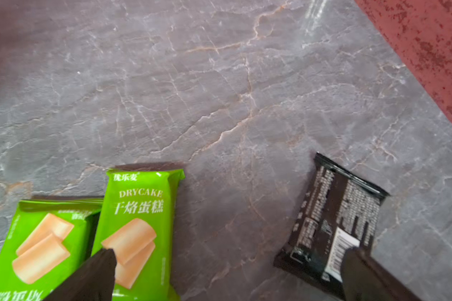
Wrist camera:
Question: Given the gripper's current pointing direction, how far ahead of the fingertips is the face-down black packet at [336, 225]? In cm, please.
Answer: 4.8 cm.

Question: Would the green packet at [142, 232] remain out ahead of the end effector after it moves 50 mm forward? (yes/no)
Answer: No.

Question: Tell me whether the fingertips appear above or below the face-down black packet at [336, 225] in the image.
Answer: The fingertips appear below the face-down black packet at [336, 225] in the image.

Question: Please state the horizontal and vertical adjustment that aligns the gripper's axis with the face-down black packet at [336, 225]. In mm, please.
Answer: It's 69 mm right and 32 mm down in the gripper's frame.

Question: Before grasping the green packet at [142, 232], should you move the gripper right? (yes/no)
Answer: No.

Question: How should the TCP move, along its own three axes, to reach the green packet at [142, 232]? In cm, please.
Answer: In the end effector's own frame, reaching the green packet at [142, 232] takes a move of 4.9 cm left, 2.7 cm down and 3.8 cm forward.

